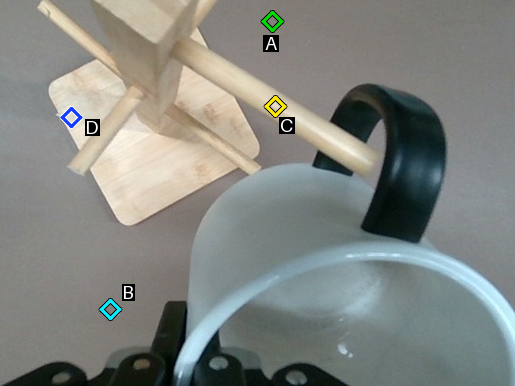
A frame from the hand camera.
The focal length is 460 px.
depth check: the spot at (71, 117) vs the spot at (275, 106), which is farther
Of the spot at (71, 117) and the spot at (275, 106), the one farther from the camera is the spot at (71, 117).

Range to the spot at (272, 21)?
The picture puts the spot at (272, 21) at a depth of 480 mm.

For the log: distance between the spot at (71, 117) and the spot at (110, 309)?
The distance separating the spot at (71, 117) and the spot at (110, 309) is roughly 194 mm.

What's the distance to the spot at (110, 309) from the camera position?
The spot at (110, 309) sits 456 mm from the camera.

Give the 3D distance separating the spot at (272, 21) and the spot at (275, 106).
The distance from the spot at (272, 21) to the spot at (275, 106) is 361 mm.

